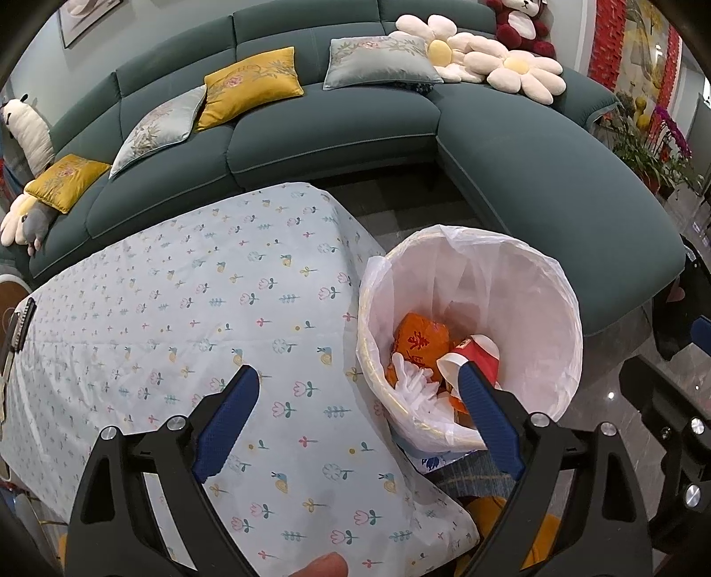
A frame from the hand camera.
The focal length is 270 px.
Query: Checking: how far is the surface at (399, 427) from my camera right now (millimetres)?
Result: 217 millimetres
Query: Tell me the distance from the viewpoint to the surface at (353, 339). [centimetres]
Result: 27.2 centimetres
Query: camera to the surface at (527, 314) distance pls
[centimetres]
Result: 31.6 centimetres
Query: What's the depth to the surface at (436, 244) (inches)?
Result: 12.3 inches
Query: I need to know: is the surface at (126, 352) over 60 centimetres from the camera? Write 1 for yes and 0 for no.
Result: 0
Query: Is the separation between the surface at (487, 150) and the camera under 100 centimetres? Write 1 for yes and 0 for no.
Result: 1
